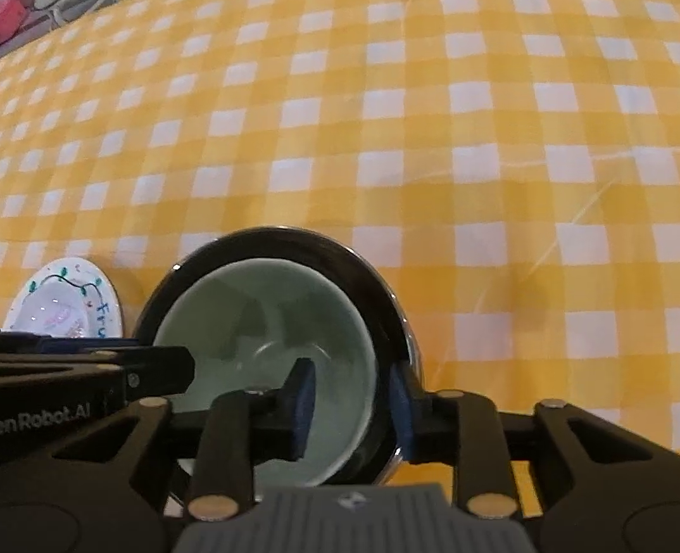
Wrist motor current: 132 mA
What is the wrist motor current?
The wrist motor current is 132 mA.
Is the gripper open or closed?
Open
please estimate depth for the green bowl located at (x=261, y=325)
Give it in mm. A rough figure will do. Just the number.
178
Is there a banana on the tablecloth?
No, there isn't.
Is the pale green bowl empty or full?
Empty
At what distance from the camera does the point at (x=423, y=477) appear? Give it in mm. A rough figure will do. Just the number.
212
